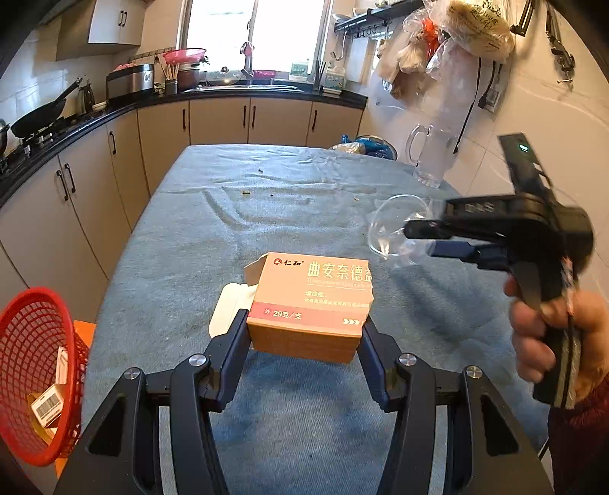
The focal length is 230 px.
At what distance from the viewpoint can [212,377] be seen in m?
0.068

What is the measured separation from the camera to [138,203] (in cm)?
121.2

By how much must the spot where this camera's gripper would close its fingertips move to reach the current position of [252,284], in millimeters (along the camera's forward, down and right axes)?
(21, -14, -33)

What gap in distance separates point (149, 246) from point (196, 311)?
10.9 cm

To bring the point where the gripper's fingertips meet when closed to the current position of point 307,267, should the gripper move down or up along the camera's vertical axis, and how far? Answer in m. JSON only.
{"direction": "up", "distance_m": 0.027}

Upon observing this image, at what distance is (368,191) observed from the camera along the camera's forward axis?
40.2 centimetres

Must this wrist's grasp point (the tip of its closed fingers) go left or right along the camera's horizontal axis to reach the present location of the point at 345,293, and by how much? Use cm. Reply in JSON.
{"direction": "right", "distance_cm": 2.1}

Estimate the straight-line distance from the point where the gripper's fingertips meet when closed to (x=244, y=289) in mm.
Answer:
43

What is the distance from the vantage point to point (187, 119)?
3.608 ft

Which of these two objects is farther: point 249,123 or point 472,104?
point 249,123

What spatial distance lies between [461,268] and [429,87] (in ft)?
2.847

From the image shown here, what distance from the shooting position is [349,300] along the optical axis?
0.357ft

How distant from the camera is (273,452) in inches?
4.34

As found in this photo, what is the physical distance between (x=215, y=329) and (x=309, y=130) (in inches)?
56.69

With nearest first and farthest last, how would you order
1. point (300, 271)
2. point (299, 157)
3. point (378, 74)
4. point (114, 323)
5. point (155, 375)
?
point (155, 375), point (300, 271), point (114, 323), point (299, 157), point (378, 74)

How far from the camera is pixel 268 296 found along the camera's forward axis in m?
0.113

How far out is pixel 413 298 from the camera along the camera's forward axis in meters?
0.232

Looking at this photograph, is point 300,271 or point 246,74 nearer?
point 300,271

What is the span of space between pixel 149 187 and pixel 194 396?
5.667ft

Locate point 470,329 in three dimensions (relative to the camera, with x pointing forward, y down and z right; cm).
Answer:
(20.7, 8.8, 19.2)

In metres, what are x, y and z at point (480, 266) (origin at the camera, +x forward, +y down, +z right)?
(0.207, 0.015, 0.199)

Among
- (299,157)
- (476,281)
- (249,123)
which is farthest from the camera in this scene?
(249,123)

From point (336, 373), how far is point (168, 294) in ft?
0.526

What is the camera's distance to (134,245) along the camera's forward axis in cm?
21.8

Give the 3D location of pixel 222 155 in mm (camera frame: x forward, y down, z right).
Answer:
(434, -203, -166)

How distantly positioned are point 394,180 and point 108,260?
126.8 cm

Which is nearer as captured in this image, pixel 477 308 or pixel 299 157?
pixel 477 308
